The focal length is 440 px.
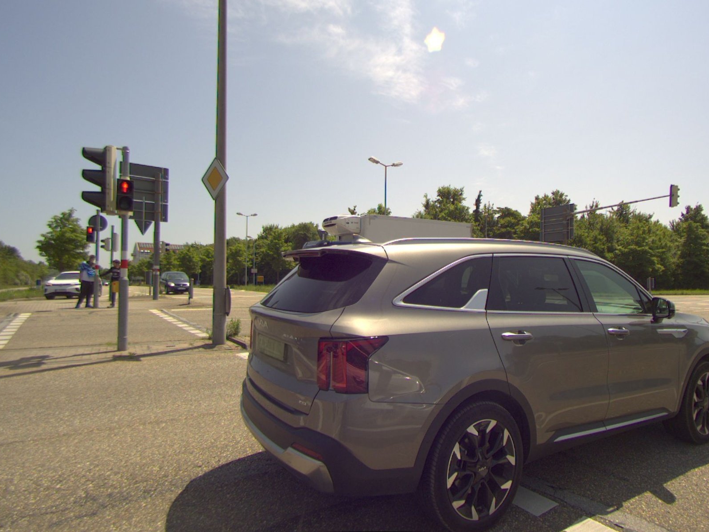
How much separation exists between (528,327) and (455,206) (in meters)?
48.9

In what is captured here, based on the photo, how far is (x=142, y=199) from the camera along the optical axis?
2307cm

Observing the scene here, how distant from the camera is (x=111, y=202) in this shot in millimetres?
7896

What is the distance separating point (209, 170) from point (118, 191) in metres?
1.65

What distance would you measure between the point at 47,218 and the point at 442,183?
4461 centimetres

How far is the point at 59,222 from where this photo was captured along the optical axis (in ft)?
120

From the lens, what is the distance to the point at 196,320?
12292 millimetres

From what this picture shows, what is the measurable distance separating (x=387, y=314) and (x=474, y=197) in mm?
59795

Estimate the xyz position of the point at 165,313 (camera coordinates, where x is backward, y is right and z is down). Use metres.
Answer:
(-14.02, -5.90, 1.43)

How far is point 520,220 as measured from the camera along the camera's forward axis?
47592 mm

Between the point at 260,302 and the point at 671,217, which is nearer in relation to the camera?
the point at 260,302

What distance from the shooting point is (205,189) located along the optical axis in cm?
878

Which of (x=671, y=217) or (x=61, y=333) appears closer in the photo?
(x=61, y=333)

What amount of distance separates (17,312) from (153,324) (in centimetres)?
565

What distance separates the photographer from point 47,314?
1334 cm

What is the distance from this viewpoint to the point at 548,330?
106 inches

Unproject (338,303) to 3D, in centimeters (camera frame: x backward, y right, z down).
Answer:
(-223, -8, 18)

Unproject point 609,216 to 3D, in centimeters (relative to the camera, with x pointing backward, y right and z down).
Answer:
(-4965, 3004, -562)

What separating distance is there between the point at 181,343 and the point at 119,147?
11.8ft

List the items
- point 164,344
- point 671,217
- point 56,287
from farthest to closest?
point 671,217, point 56,287, point 164,344

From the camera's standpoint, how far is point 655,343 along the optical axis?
341 cm

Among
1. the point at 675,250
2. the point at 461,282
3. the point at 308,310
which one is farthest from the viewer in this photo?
the point at 675,250
